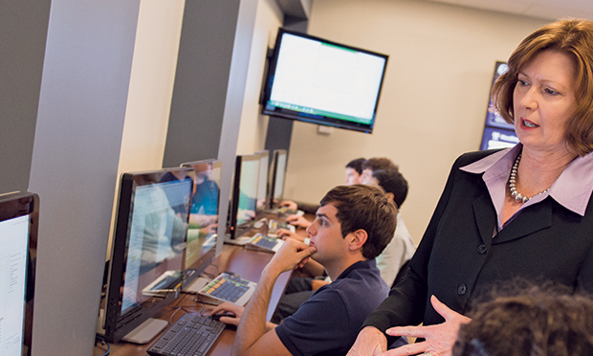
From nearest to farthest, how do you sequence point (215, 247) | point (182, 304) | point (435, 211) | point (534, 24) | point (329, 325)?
point (435, 211) < point (329, 325) < point (182, 304) < point (215, 247) < point (534, 24)

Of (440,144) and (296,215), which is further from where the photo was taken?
(440,144)

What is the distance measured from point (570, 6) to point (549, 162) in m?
4.40

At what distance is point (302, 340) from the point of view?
176cm

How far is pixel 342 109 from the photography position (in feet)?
15.7

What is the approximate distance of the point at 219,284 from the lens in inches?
98.4

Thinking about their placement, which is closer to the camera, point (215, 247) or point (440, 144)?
point (215, 247)

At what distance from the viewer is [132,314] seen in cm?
178

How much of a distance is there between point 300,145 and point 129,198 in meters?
4.34

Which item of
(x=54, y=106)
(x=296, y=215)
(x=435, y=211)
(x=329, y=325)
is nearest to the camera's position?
(x=54, y=106)

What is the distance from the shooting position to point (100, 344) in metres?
1.74

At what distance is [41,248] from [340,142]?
15.4 ft

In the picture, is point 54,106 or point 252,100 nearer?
point 54,106

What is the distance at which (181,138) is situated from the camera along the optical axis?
2.87m

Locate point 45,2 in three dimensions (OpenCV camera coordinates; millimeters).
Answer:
(-439, -307, 1170)

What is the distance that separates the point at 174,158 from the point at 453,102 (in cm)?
357

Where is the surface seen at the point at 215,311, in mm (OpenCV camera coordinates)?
(-266, 445, 2112)

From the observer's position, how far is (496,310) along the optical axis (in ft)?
2.15

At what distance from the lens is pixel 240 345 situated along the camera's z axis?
5.65 feet

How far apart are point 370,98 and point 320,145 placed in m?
1.09

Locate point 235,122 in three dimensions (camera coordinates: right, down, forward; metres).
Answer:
(-0.29, -0.27, 3.17)

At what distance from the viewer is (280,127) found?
576cm

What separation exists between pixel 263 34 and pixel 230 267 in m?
2.22
